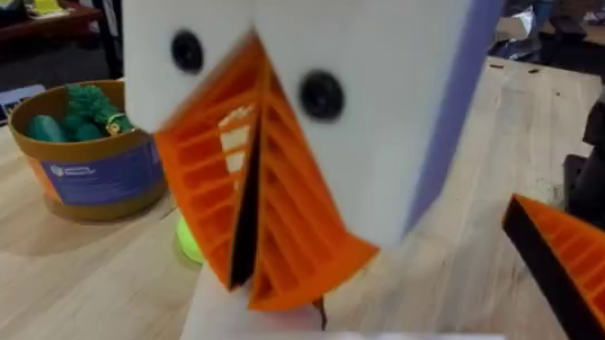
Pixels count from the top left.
In camera coordinates, the cluttered table at (17, 20) has a depth of 51.9 inches.
From the lens, the surface at (397, 184) is about 3.6 inches away.
When the surface at (587, 330) and the surface at (3, 171) are compared by distance to the camera, the closer is the surface at (587, 330).
The camera sees the surface at (437, 208) at a depth of 17.7 inches.
The segment joining the surface at (8, 86) and the cluttered table at (17, 20) has a length of 75.3 inches.
Measured from the camera, the surface at (474, 63) is 3.4 inches away.
In the real scene, the surface at (3, 171) and the surface at (474, 63) are separated by 21.9 inches, point to point.
The range from the camera to the surface at (8, 86) is 113.2 inches.
